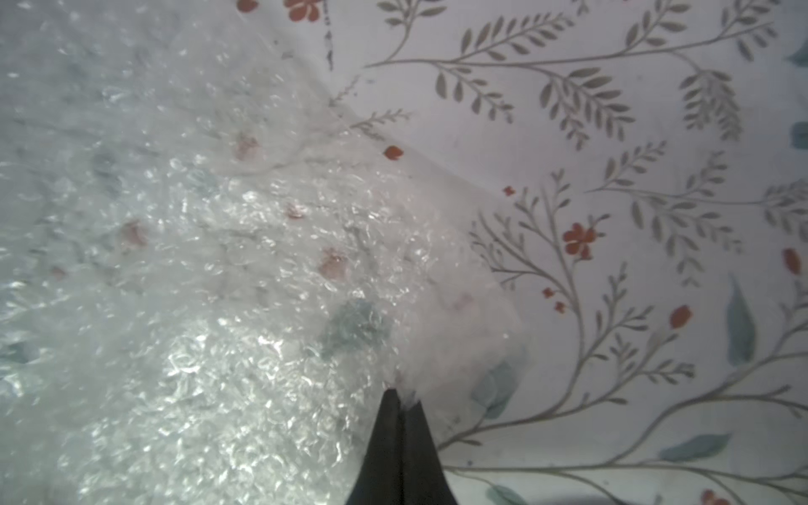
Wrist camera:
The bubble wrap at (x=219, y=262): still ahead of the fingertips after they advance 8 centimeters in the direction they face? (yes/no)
No
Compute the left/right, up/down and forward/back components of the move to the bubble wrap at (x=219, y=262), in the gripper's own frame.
The TCP reaches the bubble wrap at (x=219, y=262) after a tool-frame translation of 0.072 meters to the left, 0.034 meters up and 0.033 meters forward.
